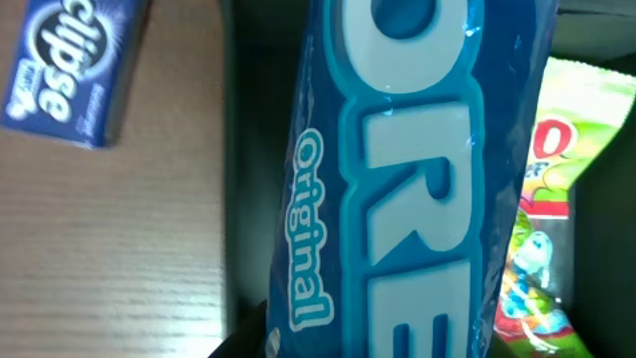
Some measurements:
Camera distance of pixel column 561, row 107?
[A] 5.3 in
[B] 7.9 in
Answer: [B] 7.9 in
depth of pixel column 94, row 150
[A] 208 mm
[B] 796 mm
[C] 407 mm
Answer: [A] 208 mm
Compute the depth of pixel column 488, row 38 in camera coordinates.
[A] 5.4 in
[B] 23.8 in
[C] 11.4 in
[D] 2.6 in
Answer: [D] 2.6 in
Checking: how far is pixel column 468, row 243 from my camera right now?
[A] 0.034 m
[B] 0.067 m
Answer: [B] 0.067 m
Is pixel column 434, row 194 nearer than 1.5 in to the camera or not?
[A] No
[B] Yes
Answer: [A] No
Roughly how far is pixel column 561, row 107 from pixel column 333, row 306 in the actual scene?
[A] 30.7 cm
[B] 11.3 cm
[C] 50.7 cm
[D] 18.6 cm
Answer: [D] 18.6 cm
